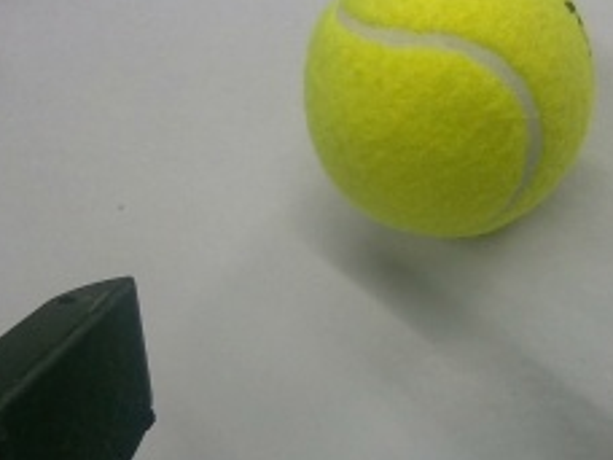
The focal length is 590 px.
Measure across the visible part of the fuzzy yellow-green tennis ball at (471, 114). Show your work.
Real span ≈ 6.0 cm
Opposite edges: (307, 114), (592, 114)
Apparent span = 592 - 307 = 285 px
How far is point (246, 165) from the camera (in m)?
0.19
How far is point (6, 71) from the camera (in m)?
0.26
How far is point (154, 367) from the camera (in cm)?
17.2
